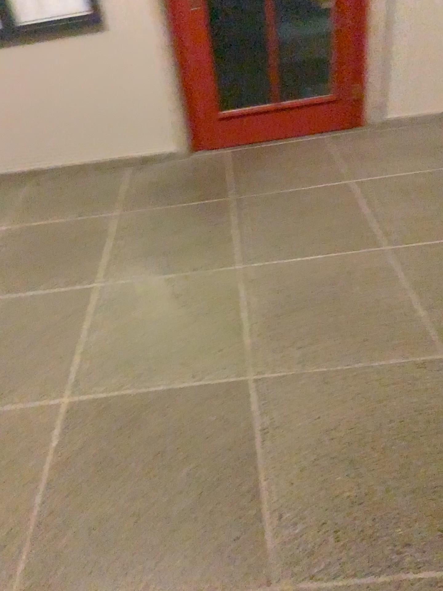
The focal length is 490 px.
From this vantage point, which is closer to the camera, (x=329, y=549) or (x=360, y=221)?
(x=329, y=549)

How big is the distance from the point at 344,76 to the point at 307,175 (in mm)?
742

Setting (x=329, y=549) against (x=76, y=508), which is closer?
(x=329, y=549)

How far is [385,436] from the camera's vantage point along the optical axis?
1495 millimetres

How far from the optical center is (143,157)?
3396mm

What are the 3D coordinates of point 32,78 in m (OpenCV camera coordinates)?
(-1.17, -1.31, 3.04)

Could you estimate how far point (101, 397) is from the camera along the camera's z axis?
69.8 inches

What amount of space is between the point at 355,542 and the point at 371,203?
1783mm

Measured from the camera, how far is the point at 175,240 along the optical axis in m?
2.55

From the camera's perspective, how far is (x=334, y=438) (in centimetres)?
151

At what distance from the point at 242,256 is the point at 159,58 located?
5.00ft

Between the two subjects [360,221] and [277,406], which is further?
[360,221]

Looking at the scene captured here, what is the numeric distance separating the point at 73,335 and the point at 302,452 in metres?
1.08

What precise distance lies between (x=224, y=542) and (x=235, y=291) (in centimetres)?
108

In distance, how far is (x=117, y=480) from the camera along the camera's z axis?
4.93ft

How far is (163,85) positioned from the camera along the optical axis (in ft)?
10.3

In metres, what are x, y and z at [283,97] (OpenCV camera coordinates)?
(0.42, -1.27, 3.22)

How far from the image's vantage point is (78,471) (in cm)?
155

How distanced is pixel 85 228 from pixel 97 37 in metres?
1.18

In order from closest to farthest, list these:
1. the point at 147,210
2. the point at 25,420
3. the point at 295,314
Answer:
the point at 25,420, the point at 295,314, the point at 147,210

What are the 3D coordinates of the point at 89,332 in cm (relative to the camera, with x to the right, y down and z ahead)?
(-55, 18, 206)

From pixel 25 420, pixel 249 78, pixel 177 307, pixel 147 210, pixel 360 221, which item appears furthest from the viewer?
pixel 249 78

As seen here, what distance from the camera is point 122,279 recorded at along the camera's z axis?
2332 millimetres
